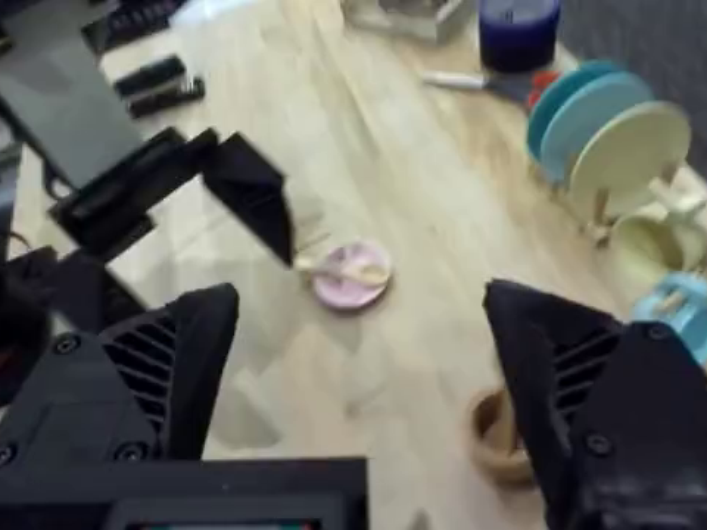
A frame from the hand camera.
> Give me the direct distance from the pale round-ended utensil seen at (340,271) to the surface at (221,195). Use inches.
7.6 inches.
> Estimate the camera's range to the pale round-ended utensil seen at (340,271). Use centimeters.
55.3 centimeters.
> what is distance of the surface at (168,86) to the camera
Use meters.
0.781 meters.
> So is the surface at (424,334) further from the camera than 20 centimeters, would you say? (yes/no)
Yes.
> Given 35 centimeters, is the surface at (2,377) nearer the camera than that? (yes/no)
No.
